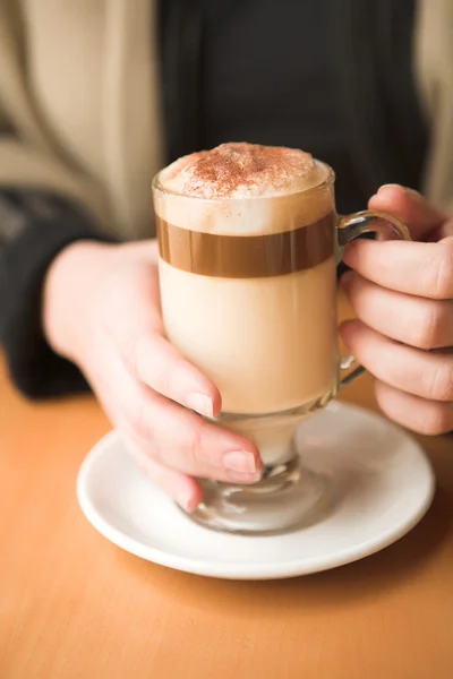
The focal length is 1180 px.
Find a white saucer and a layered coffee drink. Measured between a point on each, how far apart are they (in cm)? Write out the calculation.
White saucer: pixel (335, 541), depth ~ 48.5 cm
Layered coffee drink: pixel (258, 310), depth ~ 47.1 cm
Difference across the image ~ 10.0 cm
Depth difference = 48.5 - 47.1 = 1.4 cm
Total distance = sqrt(difference across the image**2 + depth difference**2) = sqrt(10.0**2 + 1.4**2) = 10.1 cm
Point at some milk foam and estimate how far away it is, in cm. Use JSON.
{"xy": [242, 191], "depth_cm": 45.7}
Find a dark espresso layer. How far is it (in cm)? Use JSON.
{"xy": [247, 250], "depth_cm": 46.2}
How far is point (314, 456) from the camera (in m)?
0.56
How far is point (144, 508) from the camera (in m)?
0.52
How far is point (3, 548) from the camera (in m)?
0.51
